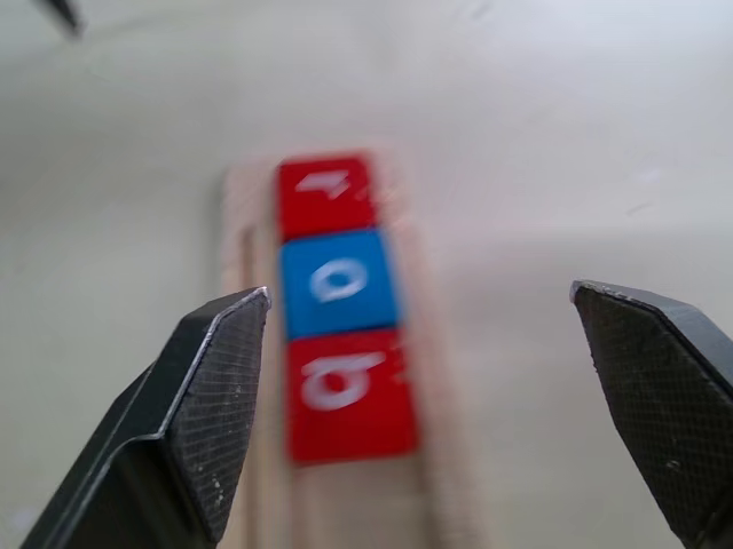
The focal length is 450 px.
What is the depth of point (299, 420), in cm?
11.4
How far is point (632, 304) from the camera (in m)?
0.08
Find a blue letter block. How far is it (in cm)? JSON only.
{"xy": [337, 280], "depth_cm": 13.3}
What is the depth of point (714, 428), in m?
0.06
